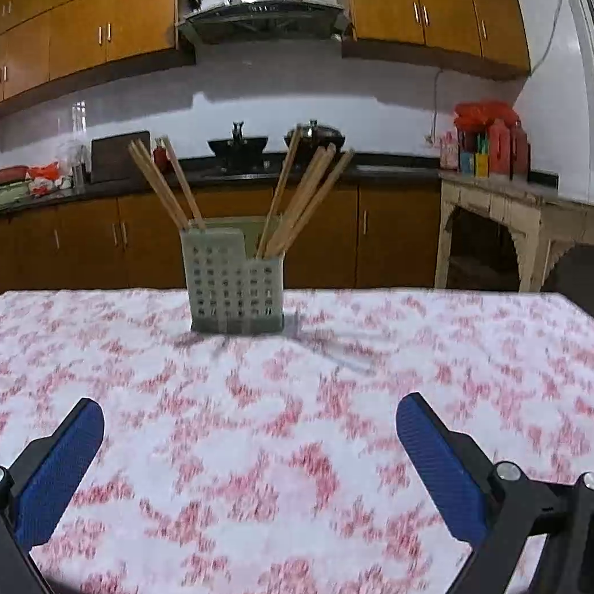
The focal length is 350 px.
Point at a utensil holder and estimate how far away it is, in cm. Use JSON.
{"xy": [234, 288], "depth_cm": 45.5}
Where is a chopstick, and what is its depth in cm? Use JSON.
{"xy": [142, 156], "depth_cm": 38.0}
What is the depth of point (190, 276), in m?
0.459
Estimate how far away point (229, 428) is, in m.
0.313
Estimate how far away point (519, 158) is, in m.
1.472
